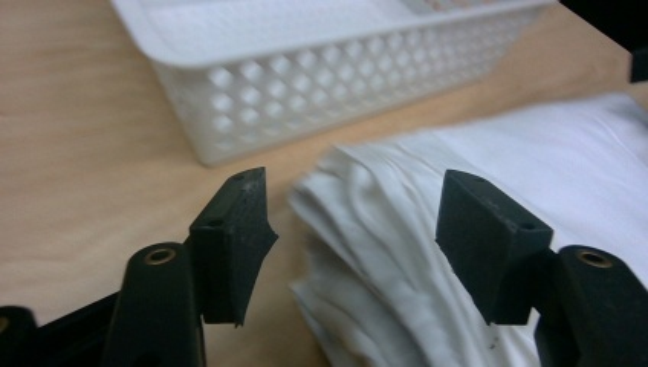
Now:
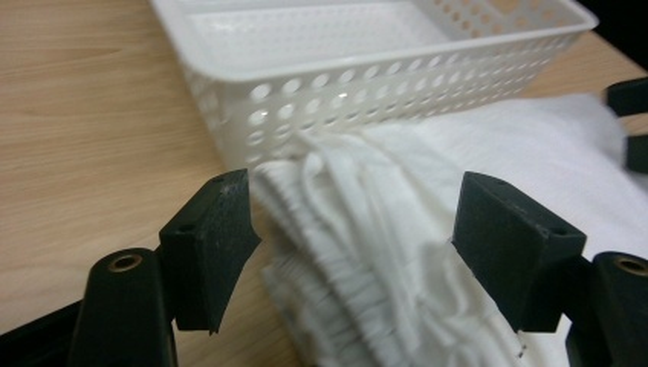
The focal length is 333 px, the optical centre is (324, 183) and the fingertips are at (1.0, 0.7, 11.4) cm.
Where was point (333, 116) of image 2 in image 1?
[301, 100]
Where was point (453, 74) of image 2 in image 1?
[420, 51]
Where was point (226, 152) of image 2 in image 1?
[197, 140]
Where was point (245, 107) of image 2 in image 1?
[206, 93]
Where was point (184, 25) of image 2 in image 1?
[140, 14]
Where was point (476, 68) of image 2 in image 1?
[444, 44]
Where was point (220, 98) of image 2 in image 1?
[183, 86]
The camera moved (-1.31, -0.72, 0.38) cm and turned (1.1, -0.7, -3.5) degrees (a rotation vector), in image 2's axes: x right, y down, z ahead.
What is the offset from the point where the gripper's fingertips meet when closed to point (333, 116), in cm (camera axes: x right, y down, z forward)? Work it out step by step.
Match in image 1: (301, 100)
Lens distortion: small
Corrected for the turn = (301, 100) rotated by (-1.1, 0.7, 3.5) degrees = (310, 106)
Shift in x = 310 - 333 = -23 px
Pixels from centre = 310 - 324 = -14 px
Depth = (focal length × move right - pixels from centre × move ahead) / shift = (333 × (-1.31) - (-14) × 0.38) / (-23) = (-436.23 - (-5.32)) / (-23) = -430.91 / (-23) = 18.7 cm
Right of the camera = (x - centre x) × depth / focal length = (333 - 324) × 18.7 / 333 = 0.5 cm
Down from the camera = (y - centre y) × depth / focal length = (116 - 183) × 18.7 / 333 = -3.8 cm
From the fingertips = (right, down, depth) - fingertips = (0.5, -3.8, 18.7) - (1.0, 0.7, 11.4) = (-0.5, -4.5, 7.3) cm
Between the fingers? no
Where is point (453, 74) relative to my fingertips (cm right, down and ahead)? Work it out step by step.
Match in image 1: (420, 51)
Lens distortion: small
Corrected for the turn = (420, 51) rotated by (-1.1, 0.7, 3.5) degrees = (431, 64)
Shift in x = 431 - 453 = -22 px
Pixels from centre = 431 - 324 = 107 px
Depth = (focal length × move right - pixels from centre × move ahead) / shift = (333 × (-1.31) - 107 × 0.38) / (-22) = (-436.23 - 40.66) / (-22) = -476.89 / (-22) = 21.7 cm
Right of the camera = (x - centre x) × depth / focal length = (453 - 324) × 21.7 / 333 = 8.4 cm
Down from the camera = (y - centre y) × depth / focal length = (74 - 183) × 21.7 / 333 = -7.1 cm
From the fingertips = (right, down, depth) - fingertips = (8.4, -7.1, 21.7) - (1.0, 0.7, 11.4) = (7.4, -7.8, 10.3) cm
Between the fingers? no
